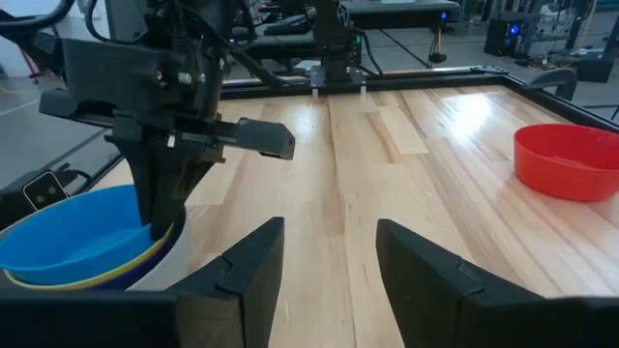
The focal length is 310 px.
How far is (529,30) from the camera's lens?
3.686 meters

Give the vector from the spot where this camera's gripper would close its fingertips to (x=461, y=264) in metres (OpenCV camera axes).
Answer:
(0.025, 0.002, -0.038)

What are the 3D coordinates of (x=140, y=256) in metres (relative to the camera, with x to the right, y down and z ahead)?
(-0.118, 0.058, 0.221)

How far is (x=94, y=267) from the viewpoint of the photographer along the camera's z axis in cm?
20.7

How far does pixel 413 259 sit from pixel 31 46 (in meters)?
0.275

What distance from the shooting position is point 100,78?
0.190 meters

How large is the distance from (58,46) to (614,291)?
44.4cm

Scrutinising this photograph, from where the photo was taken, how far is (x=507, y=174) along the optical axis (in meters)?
0.386

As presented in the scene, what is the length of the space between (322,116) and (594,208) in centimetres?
41.1

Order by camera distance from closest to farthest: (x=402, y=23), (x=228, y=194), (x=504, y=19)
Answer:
(x=228, y=194), (x=402, y=23), (x=504, y=19)

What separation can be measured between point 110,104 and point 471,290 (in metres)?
0.230

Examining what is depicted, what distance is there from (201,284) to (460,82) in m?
0.779

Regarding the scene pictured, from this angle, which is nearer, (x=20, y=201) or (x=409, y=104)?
(x=20, y=201)

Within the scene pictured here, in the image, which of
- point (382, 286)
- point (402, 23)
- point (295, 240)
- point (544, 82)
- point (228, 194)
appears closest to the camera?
point (382, 286)

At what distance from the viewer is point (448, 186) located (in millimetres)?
375

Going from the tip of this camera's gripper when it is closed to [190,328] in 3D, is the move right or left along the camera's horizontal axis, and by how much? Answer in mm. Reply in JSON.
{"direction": "left", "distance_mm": 25}

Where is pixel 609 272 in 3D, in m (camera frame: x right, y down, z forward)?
(0.249, 0.079, 0.255)

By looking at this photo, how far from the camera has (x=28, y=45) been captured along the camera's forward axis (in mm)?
212

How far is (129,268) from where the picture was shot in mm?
214

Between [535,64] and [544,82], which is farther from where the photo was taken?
[535,64]

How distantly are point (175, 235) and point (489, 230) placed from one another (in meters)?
0.291

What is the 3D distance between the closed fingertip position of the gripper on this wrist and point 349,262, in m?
0.186

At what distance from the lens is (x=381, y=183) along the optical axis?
39.0cm

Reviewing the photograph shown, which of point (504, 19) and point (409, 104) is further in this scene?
point (504, 19)

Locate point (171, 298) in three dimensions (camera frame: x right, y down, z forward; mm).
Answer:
(-15, 13, 34)

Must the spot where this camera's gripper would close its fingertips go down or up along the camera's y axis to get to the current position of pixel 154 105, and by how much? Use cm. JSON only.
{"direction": "up", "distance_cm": 6.2}

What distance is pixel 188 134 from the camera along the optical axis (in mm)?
214
